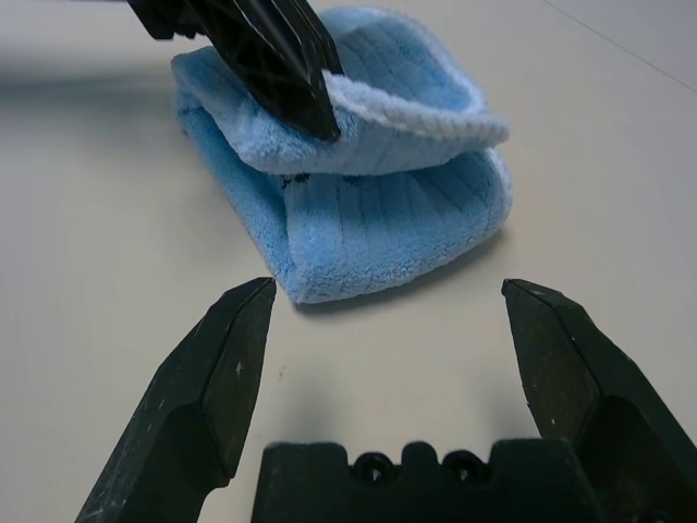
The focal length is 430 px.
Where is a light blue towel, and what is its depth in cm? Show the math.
Position in the image: (342, 231)
Edge pixels: (234, 207), (460, 70)
Apparent size = √((460 - 234)² + (207 - 70)²) = 264 px
Real size ≈ 12.1 cm
Distance = focal length · real size / apparent size = 430 · 12.1 / 264 = 19.7 cm
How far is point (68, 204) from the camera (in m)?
0.199
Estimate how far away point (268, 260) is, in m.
0.192
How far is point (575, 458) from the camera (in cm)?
6.1
